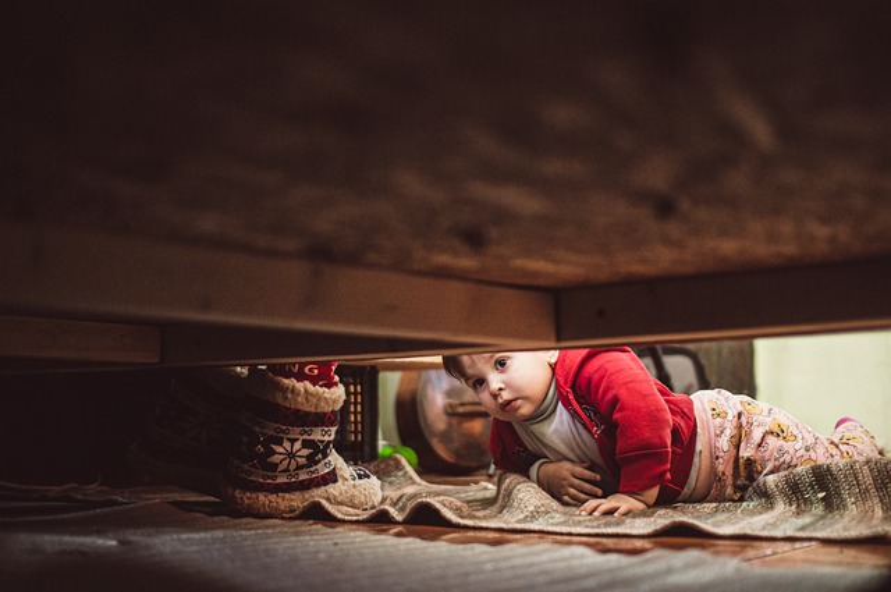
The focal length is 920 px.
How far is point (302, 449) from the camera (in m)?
1.431
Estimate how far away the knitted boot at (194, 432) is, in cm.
164.6
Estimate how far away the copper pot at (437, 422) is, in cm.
283.6
